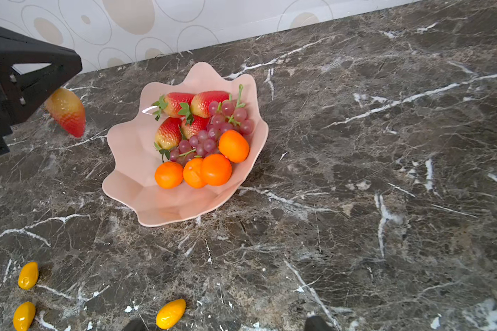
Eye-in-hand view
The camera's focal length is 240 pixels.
If the photo were flipped vertically, which side would the small oval yellow fruit near column 171, row 312 be on, left or right? Left
Hand placement for shoving the small oval yellow fruit near column 171, row 312 away from the gripper: right or left side of it, from the camera's view? Right
If the photo were rotated a quarter turn counterclockwise, would the small oval yellow-orange fruit near column 26, row 310 end up nearer the top or bottom? Bottom
